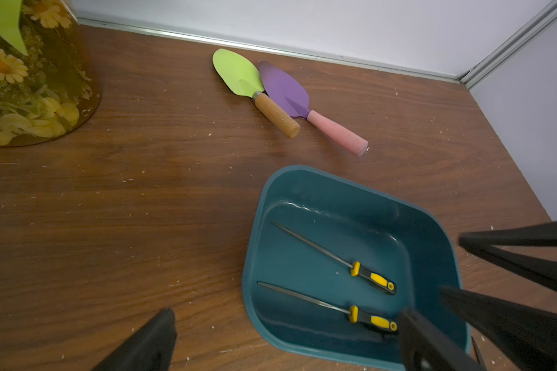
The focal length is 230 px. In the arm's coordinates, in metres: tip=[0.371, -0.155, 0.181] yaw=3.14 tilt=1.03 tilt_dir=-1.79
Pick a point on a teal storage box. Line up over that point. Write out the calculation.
Teal storage box: at (375, 230)
Where the gripper would land: (228, 321)
Error right in the picture ≈ 0.189 m
Error up in the picture ≈ 0.103 m
Picture right, in the arm's axes = (cos(yaw), sin(yaw)) = (cos(3.14), sin(3.14)) = (-1.000, 0.002)
Picture up, in the arm's axes = (-sin(yaw), cos(yaw)) = (-0.002, -1.000)
Move = error right × picture right + error up × picture up = 0.189 × (-1.000, 0.002) + 0.103 × (-0.002, -1.000) = (-0.189, -0.103) m
Target = tip + move = (0.371, -0.155) + (-0.189, -0.103) = (0.182, -0.258) m
Distance to move = √((-0.189)² + (-0.103)²) = 0.215 m
Lined up to begin with (within 0.02 m)? 0.215 ≥ 0.02, so no
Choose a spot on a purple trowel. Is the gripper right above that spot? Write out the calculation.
Purple trowel: at (284, 89)
Where the gripper would land: (228, 321)
Error right in the picture ≈ 0.053 m
Error up in the picture ≈ 0.314 m
Picture right, in the arm's axes = (cos(yaw), sin(yaw)) = (cos(3.14), sin(3.14)) = (-1.000, 0.002)
Picture up, in the arm's axes = (-sin(yaw), cos(yaw)) = (-0.002, -1.000)
Move = error right × picture right + error up × picture up = 0.053 × (-1.000, 0.002) + 0.314 × (-0.002, -1.000) = (-0.054, -0.314) m
Target = tip + move = (0.371, -0.155) + (-0.054, -0.314) = (0.317, -0.469) m
Distance to move = √((-0.054)² + (-0.314)²) = 0.319 m
Lined up (within 0.02 m)? 0.319 ≥ 0.02, so no
